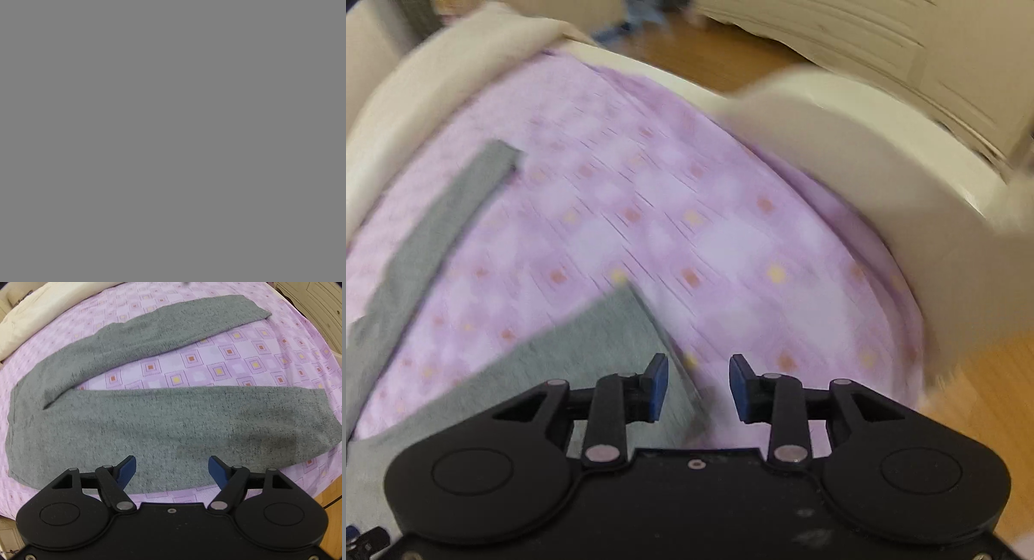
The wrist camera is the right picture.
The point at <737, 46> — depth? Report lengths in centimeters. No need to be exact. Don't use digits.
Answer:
One hundred forty-one centimetres
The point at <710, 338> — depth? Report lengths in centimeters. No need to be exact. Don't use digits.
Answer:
Twenty centimetres
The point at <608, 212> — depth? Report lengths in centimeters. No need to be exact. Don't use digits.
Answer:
Twenty-four centimetres
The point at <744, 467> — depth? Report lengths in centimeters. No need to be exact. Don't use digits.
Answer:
Five centimetres
